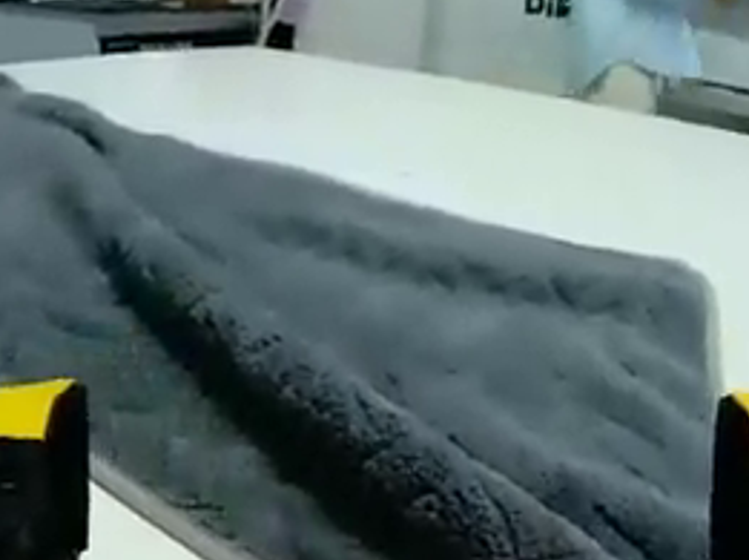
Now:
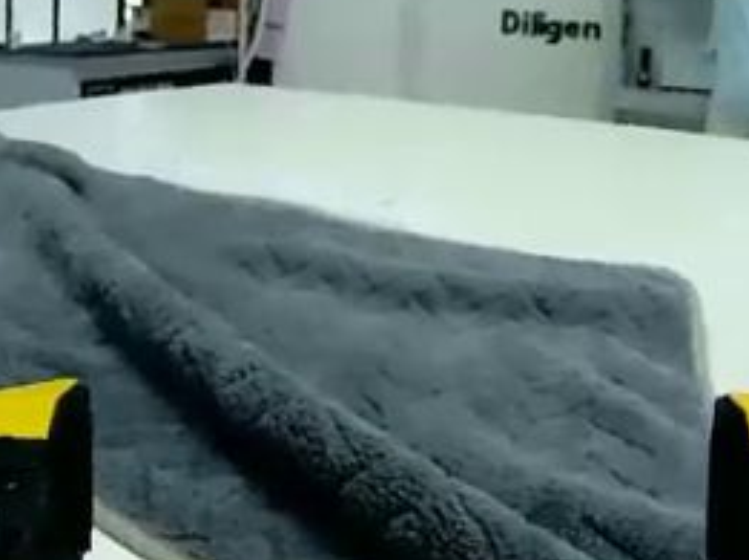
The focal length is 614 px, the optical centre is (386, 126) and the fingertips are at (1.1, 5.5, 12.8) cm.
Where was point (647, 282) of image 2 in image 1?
[663, 275]
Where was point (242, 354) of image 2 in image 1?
[265, 324]
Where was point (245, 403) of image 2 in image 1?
[267, 374]
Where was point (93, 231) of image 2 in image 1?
[113, 190]
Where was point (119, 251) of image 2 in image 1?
[139, 212]
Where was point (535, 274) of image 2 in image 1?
[554, 259]
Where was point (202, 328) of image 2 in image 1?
[224, 295]
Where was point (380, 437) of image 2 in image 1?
[402, 416]
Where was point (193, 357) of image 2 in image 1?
[215, 324]
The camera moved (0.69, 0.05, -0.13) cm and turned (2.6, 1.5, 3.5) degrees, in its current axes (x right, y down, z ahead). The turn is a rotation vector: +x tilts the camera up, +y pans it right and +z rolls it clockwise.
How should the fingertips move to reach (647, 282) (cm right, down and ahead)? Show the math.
Same point in image 1: (663, 275)
Lens distortion: too large to triangulate
Depth by eye ≈ 29.0 cm
Right of the camera ≈ 13.5 cm
Down from the camera ≈ 8.1 cm
Offset = (right, down, depth) - fingertips = (13.5, 8.1, 29.0) - (1.1, 5.5, 12.8) = (12.4, 2.6, 16.2) cm
Would closing now pinch that exact spot? no
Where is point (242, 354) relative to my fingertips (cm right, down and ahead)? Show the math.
Same point in image 1: (265, 324)
Lens distortion: too large to triangulate
Depth by eye ≈ 18.1 cm
Right of the camera ≈ -4.6 cm
Down from the camera ≈ 7.2 cm
Offset = (right, down, depth) - fingertips = (-4.6, 7.2, 18.1) - (1.1, 5.5, 12.8) = (-5.7, 1.7, 5.3) cm
Would closing now pinch that exact spot? no
